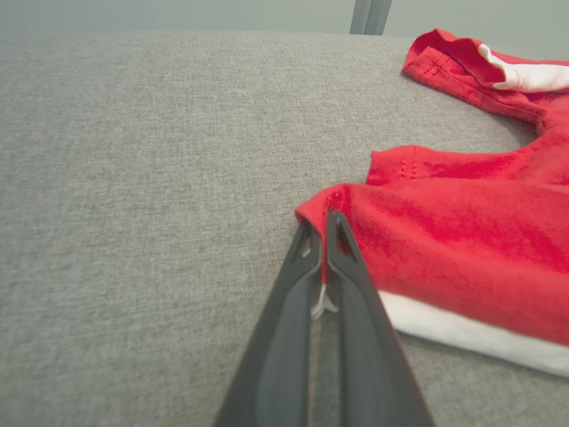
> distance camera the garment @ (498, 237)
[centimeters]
9.0 cm
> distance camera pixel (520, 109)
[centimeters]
15.1 cm
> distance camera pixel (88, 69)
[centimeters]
17.5 cm
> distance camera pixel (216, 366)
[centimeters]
8.4 cm
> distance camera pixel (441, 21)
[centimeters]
52.6 cm
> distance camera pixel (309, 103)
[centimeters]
16.0 cm
